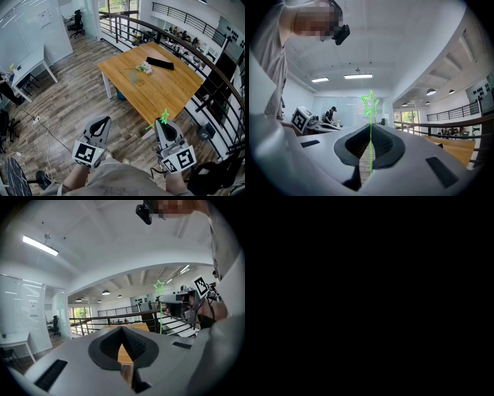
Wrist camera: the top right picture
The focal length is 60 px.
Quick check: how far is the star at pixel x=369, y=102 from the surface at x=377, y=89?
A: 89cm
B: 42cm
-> A: 89cm
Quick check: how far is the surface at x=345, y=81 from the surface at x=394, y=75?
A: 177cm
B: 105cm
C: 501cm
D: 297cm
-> D: 297cm
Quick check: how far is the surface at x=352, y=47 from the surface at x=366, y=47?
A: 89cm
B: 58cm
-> B: 58cm
